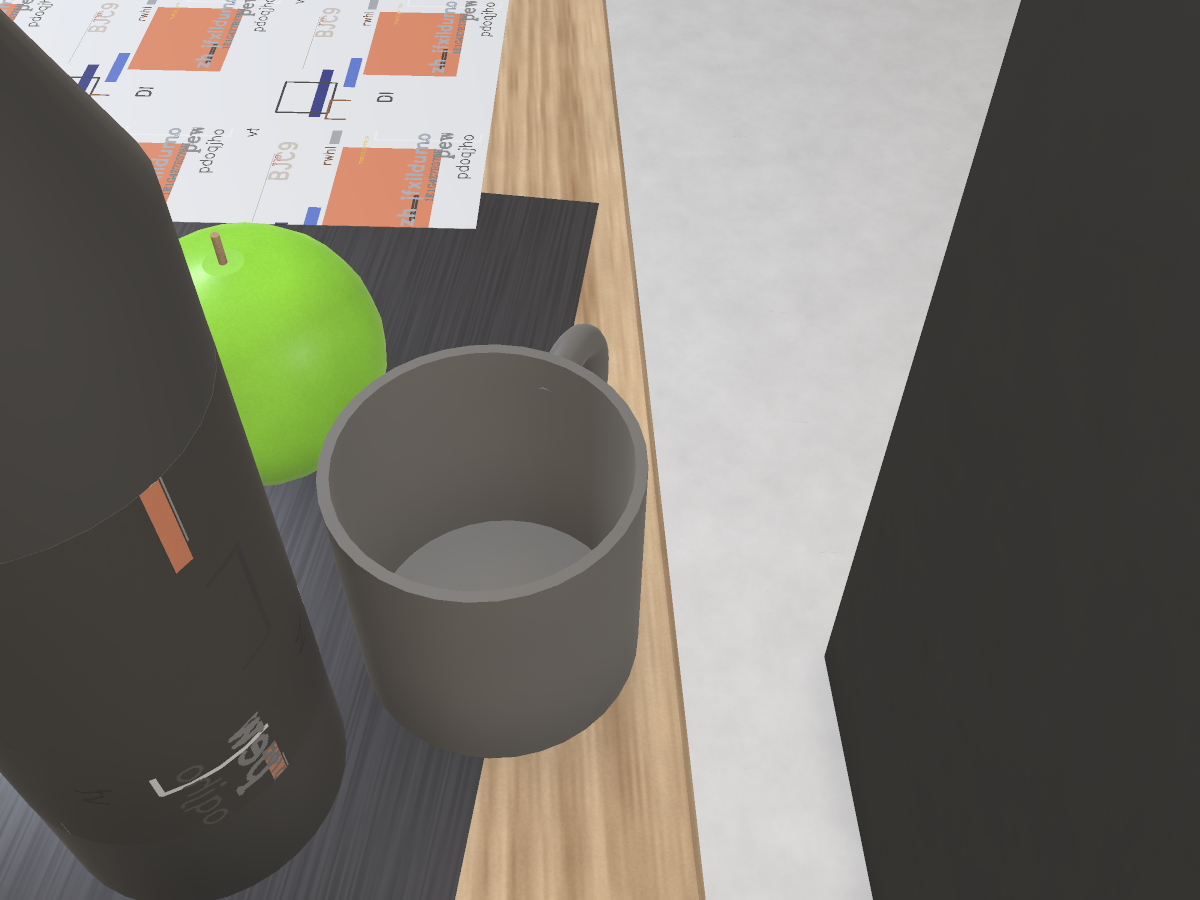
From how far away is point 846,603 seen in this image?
1.187 meters

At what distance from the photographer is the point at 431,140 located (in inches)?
19.95

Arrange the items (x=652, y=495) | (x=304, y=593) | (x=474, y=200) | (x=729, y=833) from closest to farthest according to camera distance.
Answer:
(x=304, y=593), (x=652, y=495), (x=474, y=200), (x=729, y=833)

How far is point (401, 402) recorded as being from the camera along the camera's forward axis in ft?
1.045

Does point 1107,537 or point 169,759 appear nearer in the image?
point 169,759

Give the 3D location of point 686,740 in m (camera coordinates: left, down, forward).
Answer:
(-0.024, 0.081, 0.334)

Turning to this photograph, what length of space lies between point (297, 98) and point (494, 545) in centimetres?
26.2

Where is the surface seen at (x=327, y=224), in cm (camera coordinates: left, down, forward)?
(10.8, -8.9, 47.1)

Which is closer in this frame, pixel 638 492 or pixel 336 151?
pixel 638 492

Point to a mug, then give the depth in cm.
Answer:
(486,516), 37.2 cm

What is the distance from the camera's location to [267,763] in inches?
10.80

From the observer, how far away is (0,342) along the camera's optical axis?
0.534ft

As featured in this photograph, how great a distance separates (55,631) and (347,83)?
1.257 ft

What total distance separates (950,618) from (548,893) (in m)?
0.631

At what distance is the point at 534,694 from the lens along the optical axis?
304 mm

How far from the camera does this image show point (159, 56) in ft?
1.791

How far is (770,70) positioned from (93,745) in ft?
6.405

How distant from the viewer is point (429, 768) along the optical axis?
0.326 m
